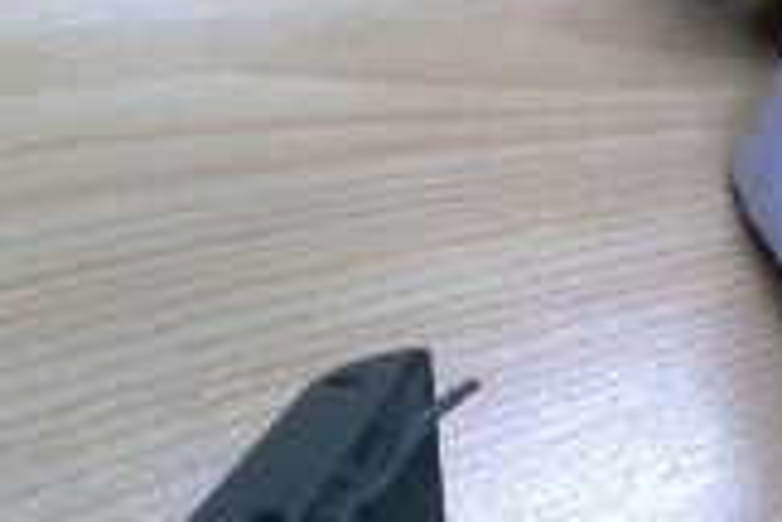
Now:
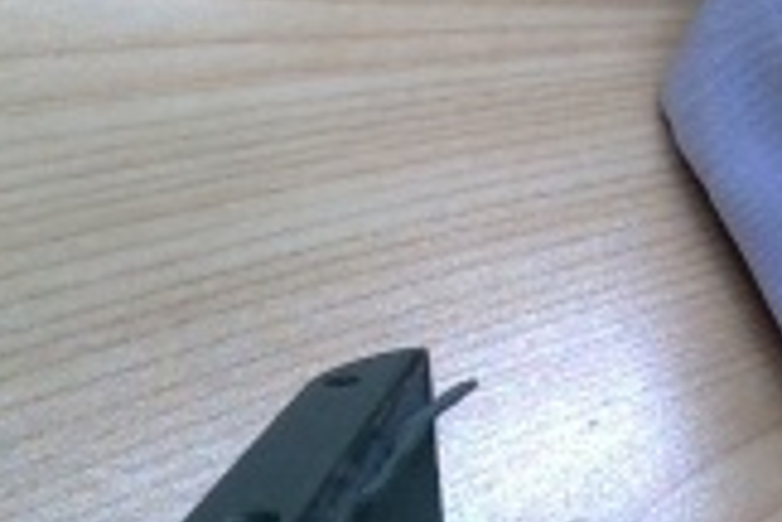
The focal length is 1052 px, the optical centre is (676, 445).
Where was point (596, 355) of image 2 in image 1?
[675, 407]
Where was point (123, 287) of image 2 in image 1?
[260, 340]
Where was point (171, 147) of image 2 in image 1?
[301, 215]
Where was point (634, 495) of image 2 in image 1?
out of view
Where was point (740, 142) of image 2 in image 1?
out of view
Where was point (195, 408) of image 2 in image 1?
hidden
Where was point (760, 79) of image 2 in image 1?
out of view
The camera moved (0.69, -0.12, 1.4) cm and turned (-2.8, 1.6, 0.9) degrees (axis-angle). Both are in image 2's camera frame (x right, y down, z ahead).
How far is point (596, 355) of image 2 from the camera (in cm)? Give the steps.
Same point in image 1: (675, 407)
Lens distortion: small
Corrected for the turn = (675, 407) rotated by (2.8, -1.6, -0.9) degrees = (645, 356)
Disparity in x = 645 - 596 = 49 px
Pixels from centre = 645 - 676 = -31 px
Depth = (focal length · move right - pixels from centre · move ahead) / disparity = (1052 · 0.69 - (-31) · 1.4) / 49 = (725.88 - (-43.4)) / 49 = 769.28 / 49 = 15.7 cm
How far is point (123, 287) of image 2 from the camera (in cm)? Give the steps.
Same point in image 1: (260, 340)
Lens distortion: small
Corrected for the turn = (260, 340) rotated by (2.8, -1.6, -0.9) degrees = (221, 293)
Disparity in x = 221 - 123 = 98 px
Pixels from centre = 221 - 676 = -455 px
Depth = (focal length · move right - pixels from centre · move ahead) / disparity = (1052 · 0.69 - (-455) · 1.4) / 98 = (725.88 - (-637)) / 98 = 1362.88 / 98 = 13.9 cm
